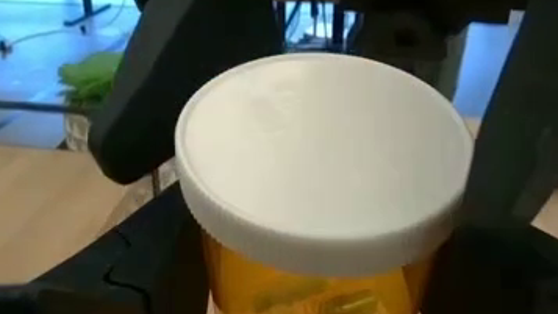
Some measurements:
Operator: Which sits nearest the claw tips: the white cap @ (324, 142) or the potted plant?
Robot: the white cap
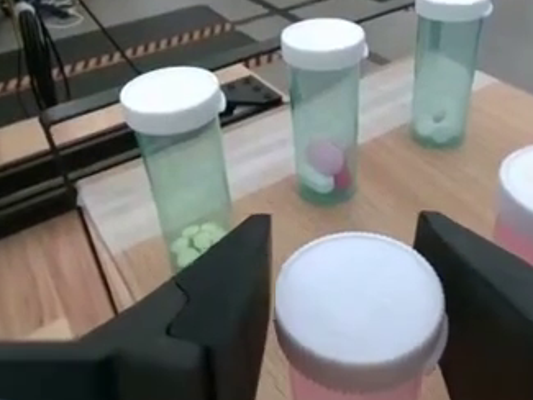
Operator: Which sits nearest the claw tips: the pink bottle @ (359, 300) or the small bottle @ (455, 2)?
Robot: the pink bottle
